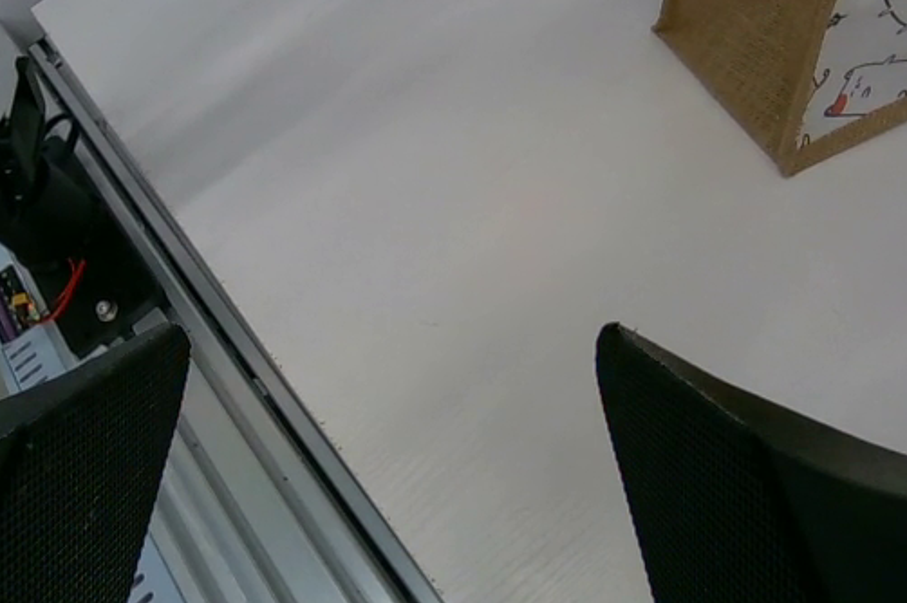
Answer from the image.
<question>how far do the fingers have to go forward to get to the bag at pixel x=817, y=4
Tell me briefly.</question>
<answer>8.0 inches.</answer>
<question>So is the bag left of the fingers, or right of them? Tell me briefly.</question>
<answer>Right, that's it.</answer>
